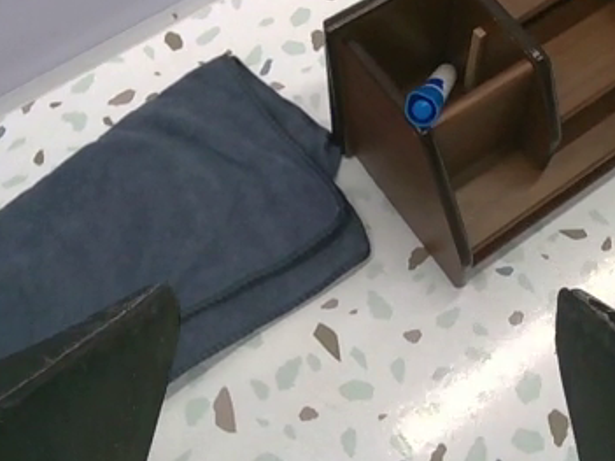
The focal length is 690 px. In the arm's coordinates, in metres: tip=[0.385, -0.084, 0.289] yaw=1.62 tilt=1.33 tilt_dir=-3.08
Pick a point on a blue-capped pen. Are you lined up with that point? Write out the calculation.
Blue-capped pen: at (426, 99)
Where the gripper would land if it went straight down: (406, 458)
Offset right in the picture ≈ 0.016 m
Offset up in the picture ≈ 0.138 m
Picture right, in the arm's axes = (cos(yaw), sin(yaw)) = (cos(1.62), sin(1.62)) = (-0.049, 0.999)
Picture up, in the arm's axes = (-sin(yaw), cos(yaw)) = (-0.999, -0.049)
Move = offset right · picture right + offset up · picture up = 0.016 · (-0.049, 0.999) + 0.138 · (-0.999, -0.049) = (-0.139, 0.009) m
Goal = tip + move = (0.385, -0.084) + (-0.139, 0.009) = (0.246, -0.075) m
Length of the move = √((-0.139)² + 0.009²) = 0.139 m
Lined up (within 0.02 m)? 0.139 ≥ 0.02, so no
